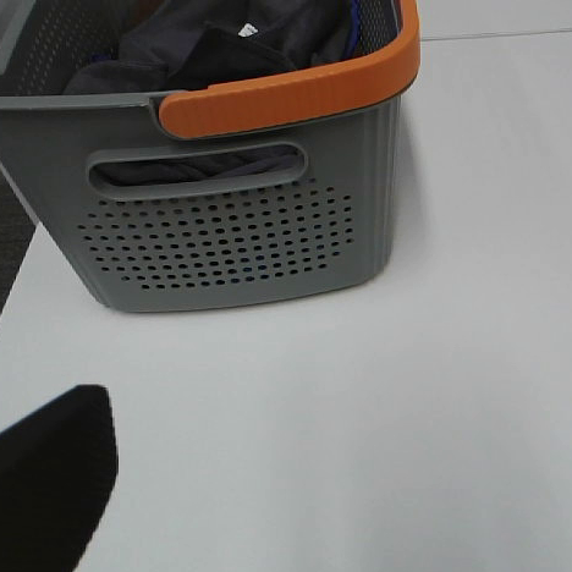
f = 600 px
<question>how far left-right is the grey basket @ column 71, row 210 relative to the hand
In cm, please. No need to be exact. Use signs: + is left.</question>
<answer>16</answer>
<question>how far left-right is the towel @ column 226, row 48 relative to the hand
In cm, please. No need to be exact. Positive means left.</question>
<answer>10</answer>
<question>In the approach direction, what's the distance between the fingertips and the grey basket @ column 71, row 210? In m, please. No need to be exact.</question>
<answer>0.25</answer>
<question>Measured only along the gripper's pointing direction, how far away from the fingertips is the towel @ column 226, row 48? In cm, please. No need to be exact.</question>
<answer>43</answer>
